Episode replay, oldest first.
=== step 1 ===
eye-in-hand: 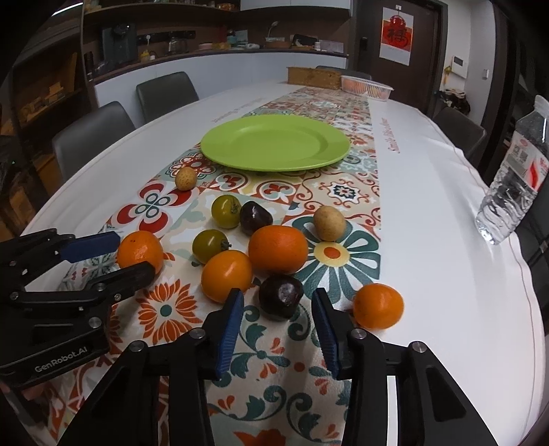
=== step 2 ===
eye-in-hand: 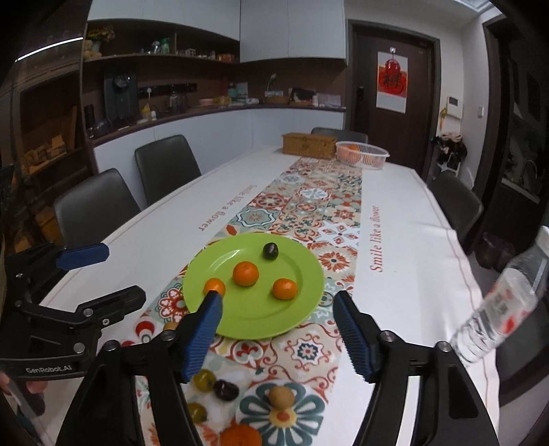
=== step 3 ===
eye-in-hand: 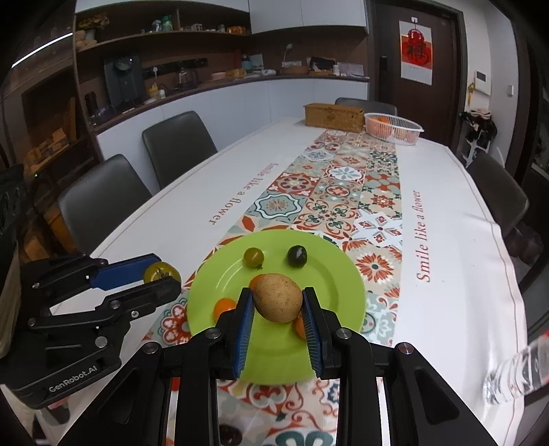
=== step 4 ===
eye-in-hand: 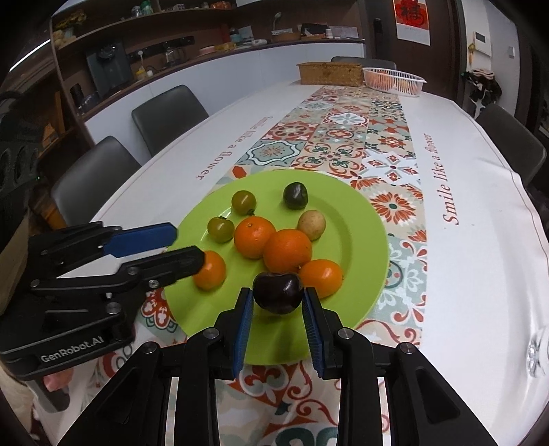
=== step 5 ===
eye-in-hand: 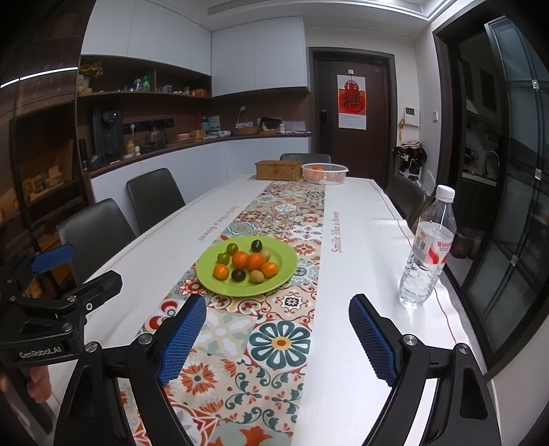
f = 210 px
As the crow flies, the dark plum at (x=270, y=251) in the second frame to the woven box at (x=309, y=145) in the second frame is 75.1 cm.
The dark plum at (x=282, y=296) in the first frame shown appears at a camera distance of 12.1 cm.
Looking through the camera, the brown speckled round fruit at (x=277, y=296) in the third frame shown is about 10.2 cm away.
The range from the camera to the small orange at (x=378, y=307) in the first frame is 11.1 cm.
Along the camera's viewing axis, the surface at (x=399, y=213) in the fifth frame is 72.2 cm out.
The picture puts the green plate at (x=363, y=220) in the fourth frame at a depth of 19.1 cm.
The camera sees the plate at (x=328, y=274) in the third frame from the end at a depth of 26.7 cm.
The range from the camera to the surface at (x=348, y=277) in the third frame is 25.3 cm.
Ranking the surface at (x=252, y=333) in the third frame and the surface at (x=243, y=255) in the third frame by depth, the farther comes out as the surface at (x=243, y=255) in the third frame.
